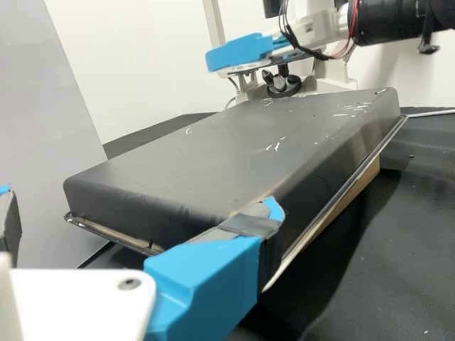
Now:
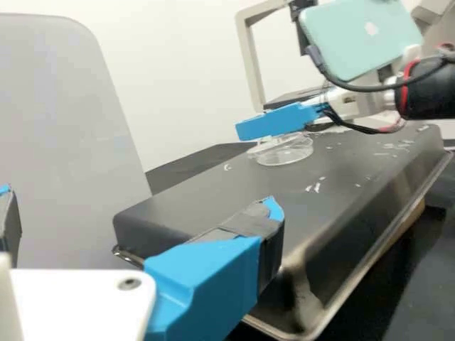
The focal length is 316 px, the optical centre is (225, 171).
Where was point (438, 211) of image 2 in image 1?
[392, 175]
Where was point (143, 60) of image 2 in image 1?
[99, 20]
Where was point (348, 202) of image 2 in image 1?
[305, 158]
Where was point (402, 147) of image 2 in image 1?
[361, 108]
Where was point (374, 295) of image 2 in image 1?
[329, 251]
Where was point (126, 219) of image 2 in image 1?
[79, 184]
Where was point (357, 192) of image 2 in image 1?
[315, 149]
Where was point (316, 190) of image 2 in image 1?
[276, 149]
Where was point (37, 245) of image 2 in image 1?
out of view
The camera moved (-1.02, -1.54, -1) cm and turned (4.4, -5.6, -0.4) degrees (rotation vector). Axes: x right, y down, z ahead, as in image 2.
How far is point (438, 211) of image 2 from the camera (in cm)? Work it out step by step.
Same point in image 1: (392, 175)
Lens distortion: too large to triangulate
Estimated depth ≈ 42.0 cm
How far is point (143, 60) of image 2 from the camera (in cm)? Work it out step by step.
Same point in image 1: (99, 20)
Lens distortion: small
Without the rotation = (99, 20) rotated by (-4.4, 5.6, 0.4) degrees = (138, 52)
Disparity in y = 52 - 60 = -8 px, too small to triangulate
Estimated depth ≈ 111.6 cm
